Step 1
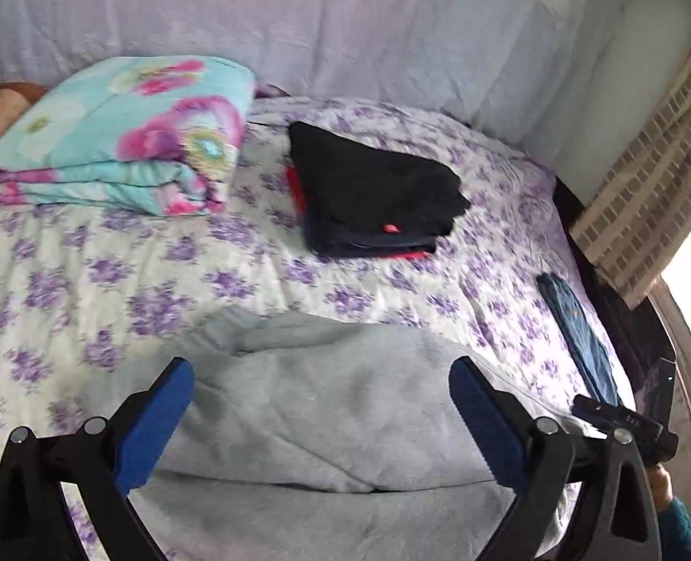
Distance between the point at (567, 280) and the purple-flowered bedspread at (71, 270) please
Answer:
About 42.6 inches.
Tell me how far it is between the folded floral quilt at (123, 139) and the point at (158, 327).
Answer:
About 9.8 inches.
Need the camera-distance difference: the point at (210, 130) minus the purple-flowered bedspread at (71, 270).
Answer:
About 4.4 inches.
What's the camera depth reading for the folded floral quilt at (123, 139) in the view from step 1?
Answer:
About 11.6 inches.
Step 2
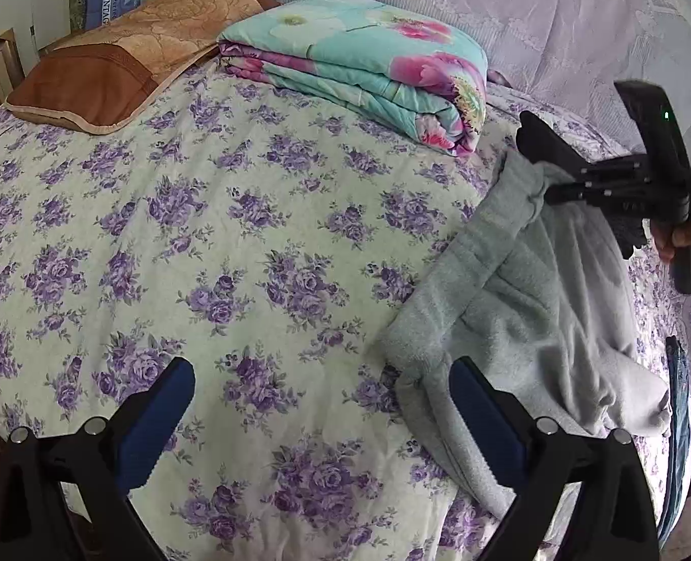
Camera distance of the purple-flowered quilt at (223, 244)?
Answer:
About 10.2 inches.
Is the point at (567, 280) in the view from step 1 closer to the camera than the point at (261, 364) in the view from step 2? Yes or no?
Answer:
No.
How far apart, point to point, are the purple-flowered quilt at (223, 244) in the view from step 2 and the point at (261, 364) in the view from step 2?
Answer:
About 4.4 inches.
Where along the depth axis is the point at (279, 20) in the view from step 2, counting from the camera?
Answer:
About 14.8 inches.
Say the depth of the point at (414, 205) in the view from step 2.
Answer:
About 13.6 inches.
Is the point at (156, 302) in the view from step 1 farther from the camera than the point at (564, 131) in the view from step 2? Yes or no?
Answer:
No.
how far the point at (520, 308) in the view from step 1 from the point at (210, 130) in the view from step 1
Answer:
About 25.1 inches.
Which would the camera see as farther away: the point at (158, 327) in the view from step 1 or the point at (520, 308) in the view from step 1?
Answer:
The point at (520, 308) in the view from step 1.
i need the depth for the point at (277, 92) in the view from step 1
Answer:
About 25.6 inches.
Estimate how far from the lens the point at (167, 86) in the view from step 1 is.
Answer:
About 15.3 inches.
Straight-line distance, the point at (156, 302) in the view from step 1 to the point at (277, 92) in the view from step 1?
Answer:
About 23.8 inches.
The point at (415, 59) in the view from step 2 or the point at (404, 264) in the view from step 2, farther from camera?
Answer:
The point at (415, 59) in the view from step 2.
